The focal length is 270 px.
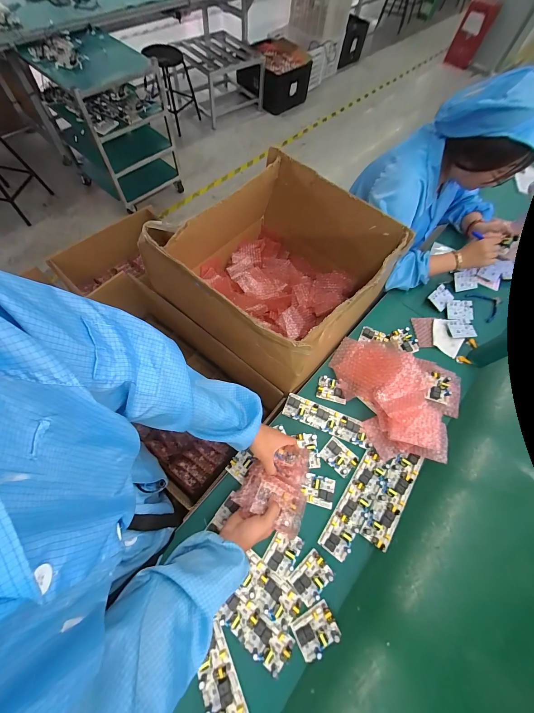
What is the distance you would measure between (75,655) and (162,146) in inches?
96.55

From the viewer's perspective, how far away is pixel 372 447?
0.68 metres

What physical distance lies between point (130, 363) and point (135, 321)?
7.4cm

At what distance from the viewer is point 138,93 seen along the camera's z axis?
1.77 metres

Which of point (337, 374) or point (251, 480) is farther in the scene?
point (337, 374)

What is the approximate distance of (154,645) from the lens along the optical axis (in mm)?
317

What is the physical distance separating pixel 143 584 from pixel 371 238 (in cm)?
95.4

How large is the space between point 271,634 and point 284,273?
1.07 metres

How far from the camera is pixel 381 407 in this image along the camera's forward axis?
0.68 metres

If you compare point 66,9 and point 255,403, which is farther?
point 66,9

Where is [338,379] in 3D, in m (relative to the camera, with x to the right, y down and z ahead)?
(0.198, 0.065, 0.750)

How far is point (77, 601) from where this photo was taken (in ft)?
0.92

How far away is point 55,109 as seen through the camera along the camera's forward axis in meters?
1.69

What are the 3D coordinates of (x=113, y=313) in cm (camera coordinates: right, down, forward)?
(-19.7, -5.6, 34.8)

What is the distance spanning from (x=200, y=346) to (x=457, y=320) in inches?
33.30

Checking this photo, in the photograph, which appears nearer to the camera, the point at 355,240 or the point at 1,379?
the point at 1,379

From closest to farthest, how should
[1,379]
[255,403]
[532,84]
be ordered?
1. [1,379]
2. [255,403]
3. [532,84]

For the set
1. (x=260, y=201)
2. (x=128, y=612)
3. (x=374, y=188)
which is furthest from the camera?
(x=260, y=201)

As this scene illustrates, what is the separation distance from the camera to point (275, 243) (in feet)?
3.66

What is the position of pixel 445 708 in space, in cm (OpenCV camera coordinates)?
(34.7, 68.1, 52.4)

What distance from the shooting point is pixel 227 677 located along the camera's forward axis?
48.9 centimetres

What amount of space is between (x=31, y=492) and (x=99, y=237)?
183.2 centimetres

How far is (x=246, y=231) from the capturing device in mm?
1093
